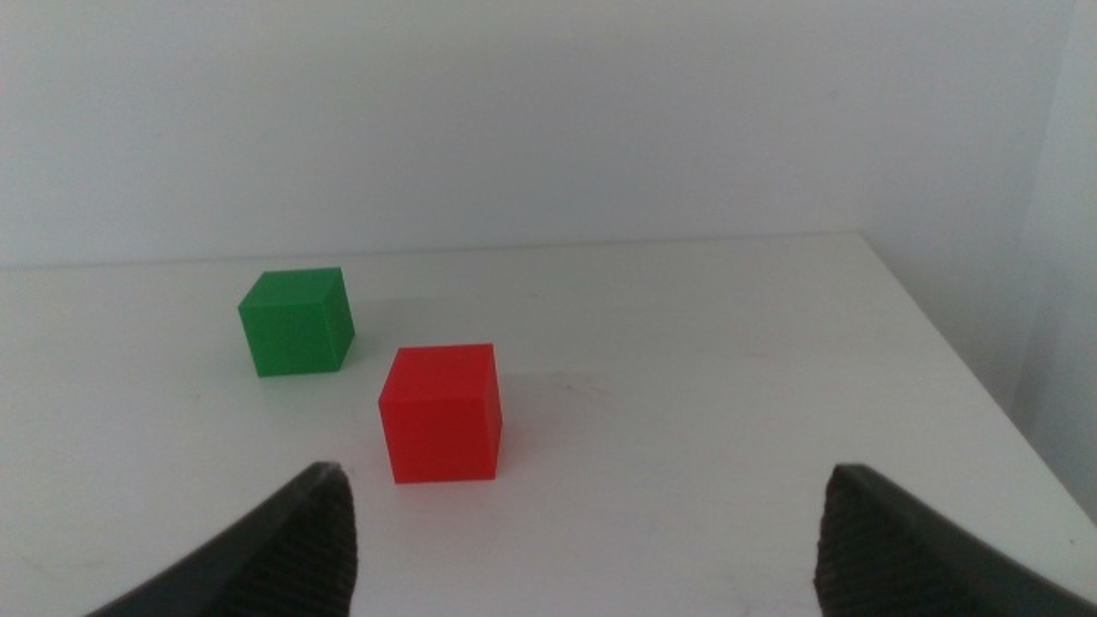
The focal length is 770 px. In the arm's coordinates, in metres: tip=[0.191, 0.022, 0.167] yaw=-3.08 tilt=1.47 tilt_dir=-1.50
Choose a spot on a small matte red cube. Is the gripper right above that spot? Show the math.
Small matte red cube: pixel (441, 415)
Where the gripper would land: below the image
Offset right in the image ≈ -0.064 m
Offset up in the image ≈ 0.217 m
Image right, in the arm's axes = (cos(yaw), sin(yaw)) = (cos(-3.08), sin(-3.08)) = (-0.998, -0.062)
Image up, in the arm's axes = (-sin(yaw), cos(yaw)) = (0.062, -0.998)
Move = offset right · image right + offset up · image up = -0.064 · (-0.998, -0.062) + 0.217 · (0.062, -0.998) = (0.077, -0.213) m
Target = tip + move = (0.191, 0.022) + (0.077, -0.213) = (0.268, -0.191) m
Length of the move = √(0.077² + (-0.213)²) = 0.226 m
Lined up (within 0.02 m)? 0.226 ≥ 0.02, so no
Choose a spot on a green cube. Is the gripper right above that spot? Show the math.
Green cube: pixel (299, 321)
Where the gripper would land: below the image
Offset right in the image ≈ -0.166 m
Offset up in the image ≈ 0.329 m
Image right, in the arm's axes = (cos(yaw), sin(yaw)) = (cos(-3.08), sin(-3.08)) = (-0.998, -0.062)
Image up, in the arm's axes = (-sin(yaw), cos(yaw)) = (0.062, -0.998)
Move = offset right · image right + offset up · image up = -0.166 · (-0.998, -0.062) + 0.329 · (0.062, -0.998) = (0.186, -0.318) m
Target = tip + move = (0.191, 0.022) + (0.186, -0.318) = (0.377, -0.296) m
Length of the move = √(0.186² + (-0.318)²) = 0.368 m
Lined up (within 0.02 m)? 0.368 ≥ 0.02, so no
